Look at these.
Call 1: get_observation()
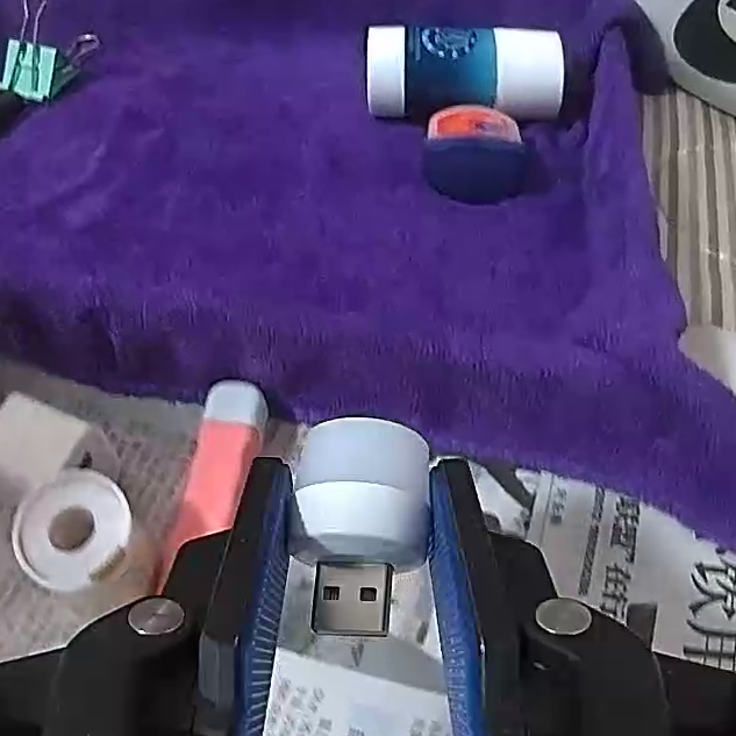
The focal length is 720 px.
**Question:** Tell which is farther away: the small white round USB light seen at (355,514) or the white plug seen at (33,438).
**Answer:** The white plug.

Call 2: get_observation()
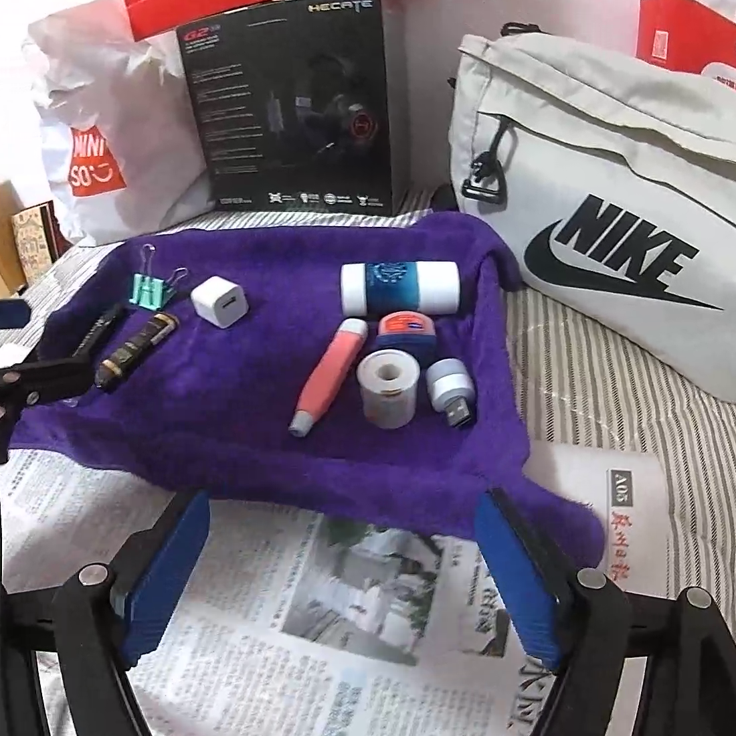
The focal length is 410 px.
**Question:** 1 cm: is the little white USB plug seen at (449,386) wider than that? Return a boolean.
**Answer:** True

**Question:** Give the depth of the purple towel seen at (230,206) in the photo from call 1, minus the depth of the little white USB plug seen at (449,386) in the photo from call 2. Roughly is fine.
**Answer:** 5 cm.

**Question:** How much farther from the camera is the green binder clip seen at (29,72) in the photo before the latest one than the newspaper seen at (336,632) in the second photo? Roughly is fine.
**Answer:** 16 cm.

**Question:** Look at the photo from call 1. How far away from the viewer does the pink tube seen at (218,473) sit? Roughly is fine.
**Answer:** 17 cm.

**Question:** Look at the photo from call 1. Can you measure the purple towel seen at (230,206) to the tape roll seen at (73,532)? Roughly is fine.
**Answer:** 14 cm.

